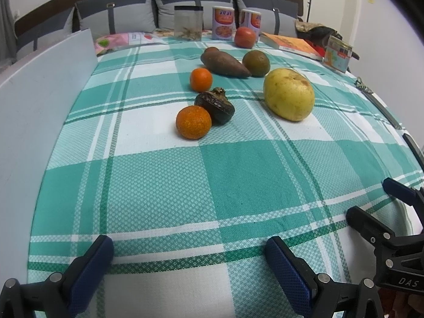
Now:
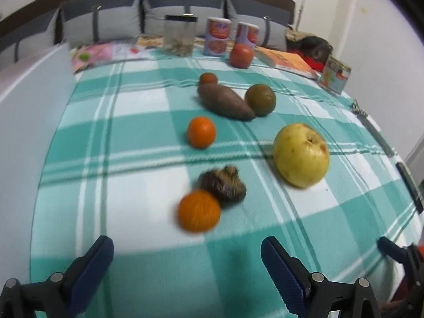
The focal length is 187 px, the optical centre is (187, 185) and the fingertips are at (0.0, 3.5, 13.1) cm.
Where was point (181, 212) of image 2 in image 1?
[177, 120]
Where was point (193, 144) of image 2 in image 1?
[194, 89]
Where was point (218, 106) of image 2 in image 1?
[217, 67]
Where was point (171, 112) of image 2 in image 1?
[179, 73]
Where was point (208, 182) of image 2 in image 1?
[200, 97]
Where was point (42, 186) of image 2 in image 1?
[66, 123]
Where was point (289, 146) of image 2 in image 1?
[273, 81]
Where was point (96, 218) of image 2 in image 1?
[109, 136]
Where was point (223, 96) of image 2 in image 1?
[221, 58]
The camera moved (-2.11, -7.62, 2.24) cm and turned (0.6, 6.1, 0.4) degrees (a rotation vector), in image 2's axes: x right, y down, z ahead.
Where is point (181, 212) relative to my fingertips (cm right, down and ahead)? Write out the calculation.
In image 1: (177, 120)
Lens distortion: small
Corrected for the turn = (177, 120) rotated by (-0.6, -6.1, -0.4) degrees = (156, 122)
Shift in y = 122 − 212 = -90 px
Pixels from centre = 122 − 185 = -63 px
Depth = (focal length × move down − pixels from centre × move ahead) ÷ shift = (187 × (-7.62) − (-63) × 2.24) ÷ (-90) = (-1424.94 − (-141.12)) ÷ (-90) = -1283.82 ÷ (-90) = 14.3 cm
Right of the camera = (x − centre x) × depth ÷ focal length = (181 − 187) × 14.3 ÷ 187 = -0.5 cm
Down from the camera = (y − centre y) × depth ÷ focal length = (212 − 185) × 14.3 ÷ 187 = 2.1 cm
From the fingertips = (right, down, depth) − fingertips = (-0.5, 2.1, 14.3) − (0.0, 3.5, 13.1) = (-0.5, -1.4, 1.2) cm
Would closing now pinch that exact spot? maybe
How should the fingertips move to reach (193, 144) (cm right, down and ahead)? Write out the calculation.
In image 1: (194, 89)
Lens distortion: too large to triangulate
Depth by eye ≈ 19.0 cm
Right of the camera = (x − centre x) × depth ÷ focal length = (193 − 187) × 19.0 ÷ 187 = 0.6 cm
Down from the camera = (y − centre y) × depth ÷ focal length = (144 − 185) × 19.0 ÷ 187 = -4.2 cm
From the fingertips = (right, down, depth) − fingertips = (0.6, -4.2, 19.0) − (0.0, 3.5, 13.1) = (0.6, -7.7, 5.9) cm
Would closing now pinch that exact spot? no
